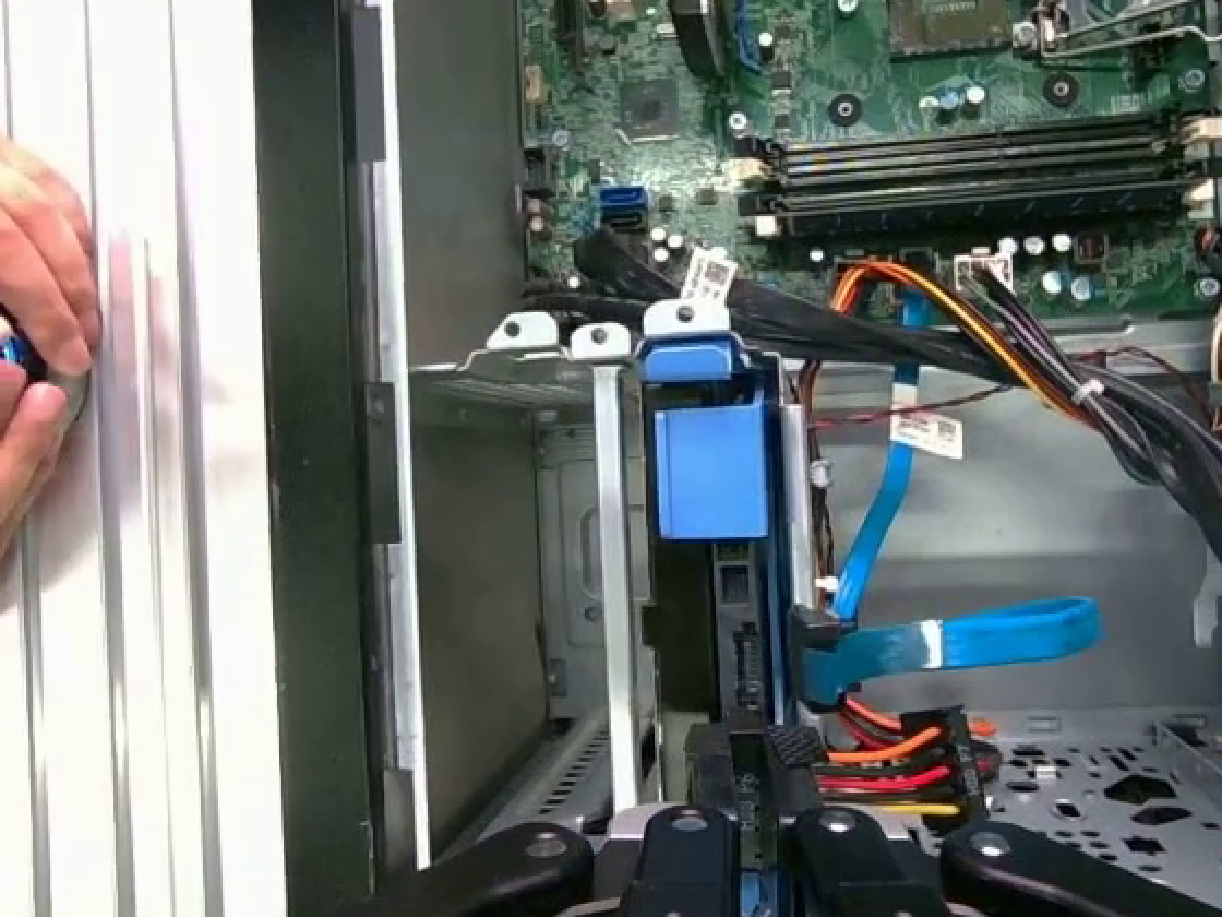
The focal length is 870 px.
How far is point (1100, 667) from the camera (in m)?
0.315
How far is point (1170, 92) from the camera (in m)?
0.300
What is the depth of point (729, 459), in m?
0.174
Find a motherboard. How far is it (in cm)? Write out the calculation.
Position in the image: (801, 88)
Edges: (524, 108), (1212, 108)
Size in the image = 1212 - 524 = 688 px
Real size ≈ 24.6 cm
Depth = focal length * real size / size in the image = 870 * 24.6 / 688 = 31.1 cm
